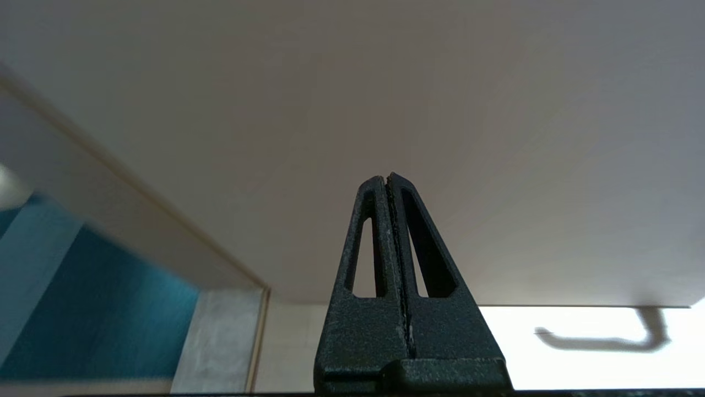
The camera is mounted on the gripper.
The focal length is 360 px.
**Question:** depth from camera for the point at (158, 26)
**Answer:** Roughly 0.353 meters from the viewpoint.

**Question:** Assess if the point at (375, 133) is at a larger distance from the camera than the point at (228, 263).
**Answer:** No.

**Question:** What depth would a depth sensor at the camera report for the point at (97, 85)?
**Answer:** About 0.428 meters.

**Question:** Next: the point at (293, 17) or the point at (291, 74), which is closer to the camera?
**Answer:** The closer one is the point at (293, 17).

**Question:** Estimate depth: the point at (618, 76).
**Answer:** 0.337 meters or so.

